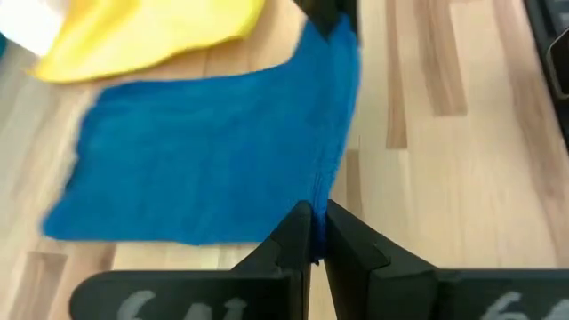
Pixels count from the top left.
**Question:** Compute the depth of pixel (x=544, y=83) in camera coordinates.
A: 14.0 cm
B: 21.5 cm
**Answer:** B

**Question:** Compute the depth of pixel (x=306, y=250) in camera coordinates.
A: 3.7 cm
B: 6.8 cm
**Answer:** B

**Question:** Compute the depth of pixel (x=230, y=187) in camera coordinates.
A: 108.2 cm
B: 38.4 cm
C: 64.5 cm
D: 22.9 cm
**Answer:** D

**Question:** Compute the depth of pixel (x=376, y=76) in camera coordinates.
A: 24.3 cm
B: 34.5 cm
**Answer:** A

